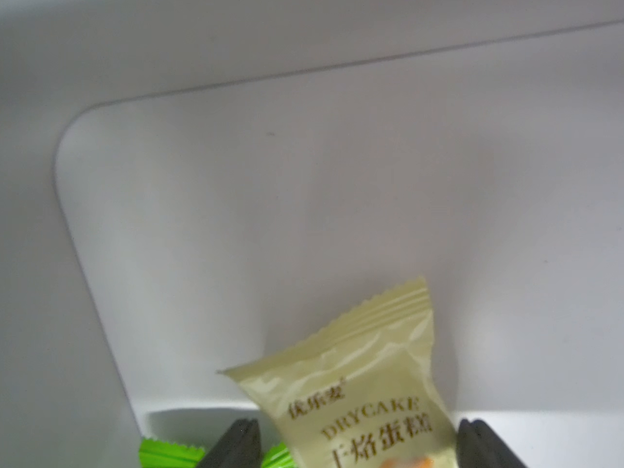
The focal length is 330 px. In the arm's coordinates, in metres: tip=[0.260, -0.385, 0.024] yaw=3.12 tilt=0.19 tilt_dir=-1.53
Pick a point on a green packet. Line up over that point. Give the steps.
Green packet: pixel (168, 460)
Spot straight below the gripper: (343, 419)
Offset right in the picture ≈ -0.056 m
Offset up in the picture ≈ -0.018 m
Picture right, in the arm's axes = (cos(yaw), sin(yaw)) = (cos(3.12), sin(3.12)) = (-1.000, 0.022)
Picture up, in the arm's axes = (-sin(yaw), cos(yaw)) = (-0.022, -1.000)
Move = offset right * picture right + offset up * picture up = -0.056 * (-1.000, 0.022) + (-0.018) * (-0.022, -1.000) = (0.056, 0.017) m
New position = tip + move = (0.260, -0.385) + (0.056, 0.017) = (0.316, -0.368) m
Length of the move = sqrt(0.056^2 + 0.017^2) = 0.059 m
Lined up before the move (within 0.02 m)? 0.059 >= 0.02, so no
